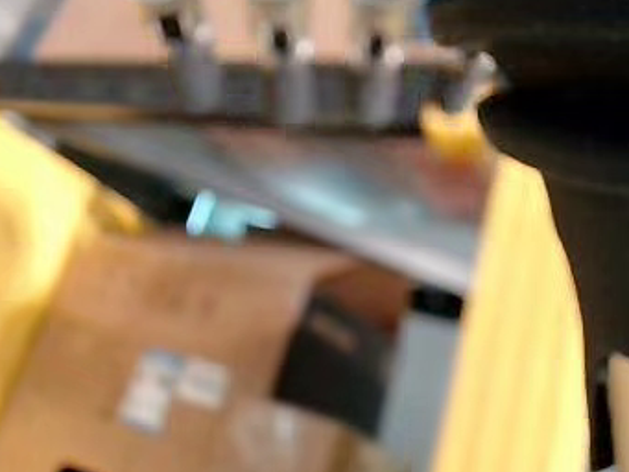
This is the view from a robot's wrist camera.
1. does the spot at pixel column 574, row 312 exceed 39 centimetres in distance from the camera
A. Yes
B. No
B. No
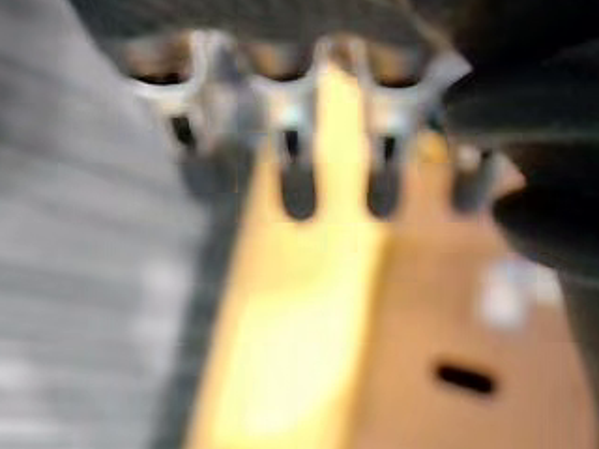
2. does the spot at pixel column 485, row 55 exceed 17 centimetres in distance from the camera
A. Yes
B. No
B. No
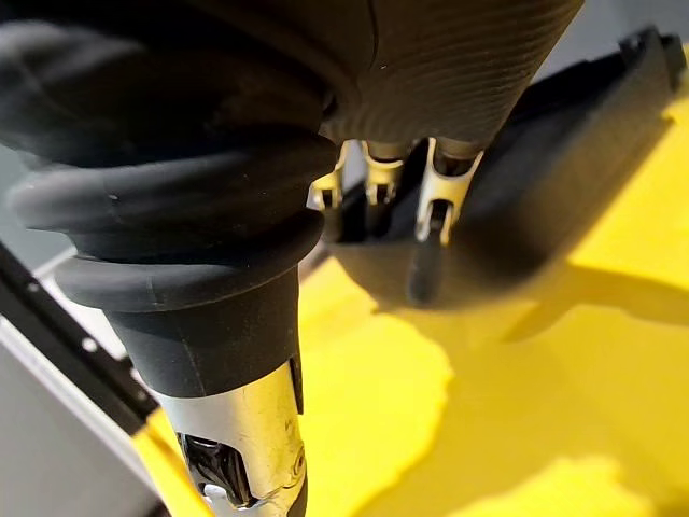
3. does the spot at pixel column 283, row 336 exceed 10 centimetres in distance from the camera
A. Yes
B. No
B. No
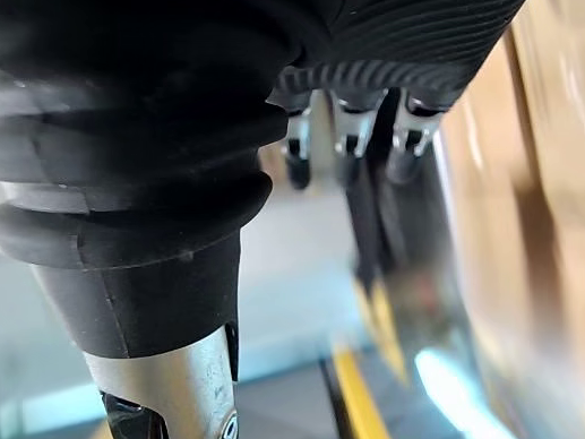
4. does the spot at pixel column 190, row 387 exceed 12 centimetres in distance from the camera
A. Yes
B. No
B. No
